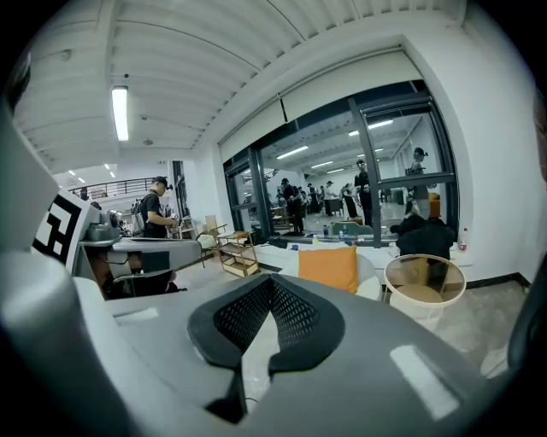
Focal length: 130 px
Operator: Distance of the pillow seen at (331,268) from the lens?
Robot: 98.3 cm
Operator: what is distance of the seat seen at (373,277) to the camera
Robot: 79.6 cm
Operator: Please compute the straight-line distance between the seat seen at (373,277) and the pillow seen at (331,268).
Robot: 35.1 cm
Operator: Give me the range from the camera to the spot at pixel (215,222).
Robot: 294.8 cm
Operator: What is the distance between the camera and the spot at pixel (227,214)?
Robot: 279.2 cm
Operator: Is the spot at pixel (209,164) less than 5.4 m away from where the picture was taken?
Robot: yes
